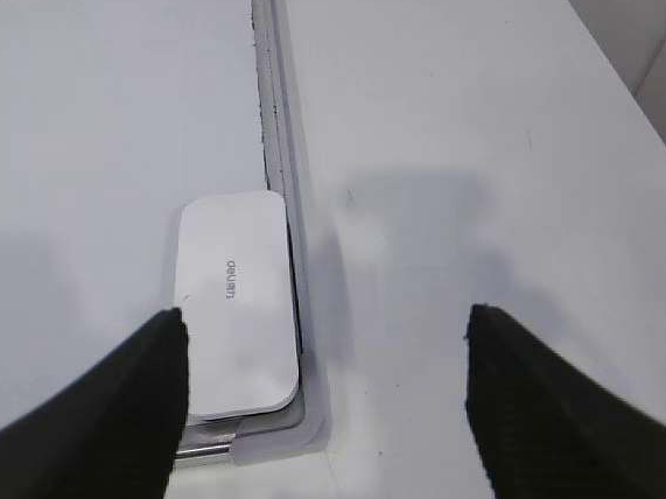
Prompt: Of point x=18, y=248 and point x=139, y=491, which one is farther from the camera?
Response: point x=18, y=248

Prompt: State how much farther from the camera the white eraser at x=237, y=301 is than point x=43, y=413. Give it in inches. A rough figure will do. Just the number.
Response: 8

Prompt: Range to point x=151, y=274 (inches)? A rough figure will do. Just the number.
Response: 13

Prompt: I'm trying to figure out if point x=553, y=99 or point x=135, y=314 is closer to the camera. Which?
Response: point x=135, y=314

